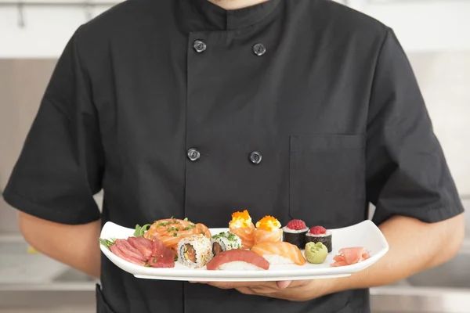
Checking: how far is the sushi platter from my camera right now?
Around 124 centimeters
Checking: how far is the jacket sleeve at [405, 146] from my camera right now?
Around 138 centimeters
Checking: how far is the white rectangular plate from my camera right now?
Around 115 centimeters
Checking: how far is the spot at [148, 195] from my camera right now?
Around 138 centimeters
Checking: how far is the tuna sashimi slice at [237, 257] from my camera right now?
Around 122 centimeters
